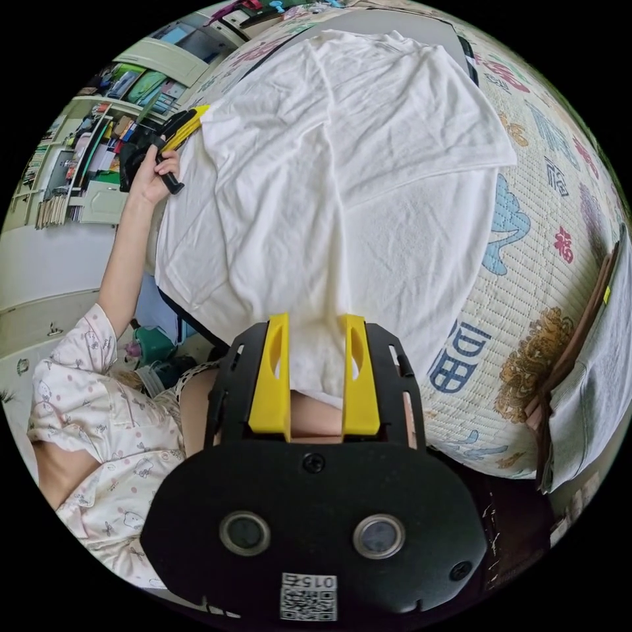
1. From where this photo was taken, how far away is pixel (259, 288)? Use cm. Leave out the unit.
28.4
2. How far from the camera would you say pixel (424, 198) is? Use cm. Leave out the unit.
17.4
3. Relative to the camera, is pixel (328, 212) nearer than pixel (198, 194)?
yes
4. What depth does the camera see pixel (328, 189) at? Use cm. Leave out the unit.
21.1
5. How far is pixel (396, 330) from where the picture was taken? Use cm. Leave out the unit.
22.4
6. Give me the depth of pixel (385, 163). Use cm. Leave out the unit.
17.8
